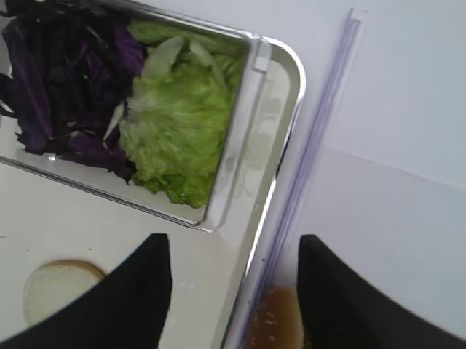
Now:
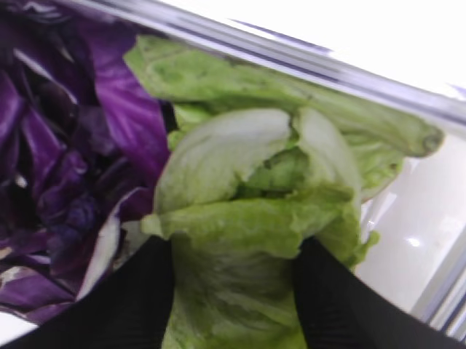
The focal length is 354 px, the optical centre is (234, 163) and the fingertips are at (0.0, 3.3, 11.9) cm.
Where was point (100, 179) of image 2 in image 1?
[116, 82]
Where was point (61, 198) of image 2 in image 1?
[101, 88]
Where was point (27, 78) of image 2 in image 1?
[90, 37]
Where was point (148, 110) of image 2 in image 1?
[136, 50]
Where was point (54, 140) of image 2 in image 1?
[99, 62]
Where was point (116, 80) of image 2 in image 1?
[124, 39]
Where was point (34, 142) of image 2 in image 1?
[90, 63]
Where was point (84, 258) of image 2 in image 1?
[108, 119]
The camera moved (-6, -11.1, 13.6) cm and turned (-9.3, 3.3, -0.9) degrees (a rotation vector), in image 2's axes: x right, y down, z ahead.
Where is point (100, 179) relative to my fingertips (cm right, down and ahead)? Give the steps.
In image 1: (116, 82)
Lens distortion: small
With the camera's turn undone = (116, 82) rotated by (9.3, -3.3, 0.9) degrees = (88, 14)
Shift in y = 14 - 179 = -165 px
Pixels from centre = 14 - 163 = -149 px
Depth = (focal length * move down - pixels from centre * move ahead) / shift = (354 * (-11.1) - (-149) * 13.6) / (-165) = (-3929.4 - (-2026.4)) / (-165) = -1903 / (-165) = 11.5 cm
Right of the camera = (x - centre x) * depth / focal length = (100 - 234) * 11.5 / 354 = -4.4 cm
Down from the camera = (y - centre y) * depth / focal length = (179 - 163) * 11.5 / 354 = 0.5 cm
From the fingertips = (right, down, depth) - fingertips = (-4.4, 0.5, 11.5) - (0.0, 3.3, 11.9) = (-4.4, -2.8, -0.4) cm
Is that point where the fingertips would close? no
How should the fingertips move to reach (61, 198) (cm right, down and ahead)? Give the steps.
In image 1: (101, 88)
Lens distortion: small
With the camera's turn undone = (101, 88) rotated by (9.3, -3.3, 0.9) degrees = (71, 20)
Shift in y = 20 - 198 = -178 px
Pixels from centre = 20 - 163 = -143 px
Depth = (focal length * move down - pixels from centre * move ahead) / shift = (354 * (-11.1) - (-143) * 13.6) / (-178) = (-3929.4 - (-1944.8)) / (-178) = -1984.6 / (-178) = 11.1 cm
Right of the camera = (x - centre x) * depth / focal length = (61 - 234) * 11.1 / 354 = -5.4 cm
Down from the camera = (y - centre y) * depth / focal length = (198 - 163) * 11.1 / 354 = 1.1 cm
From the fingertips = (right, down, depth) - fingertips = (-5.4, 1.1, 11.1) - (0.0, 3.3, 11.9) = (-5.4, -2.2, -0.8) cm
Is that point where the fingertips would close? no
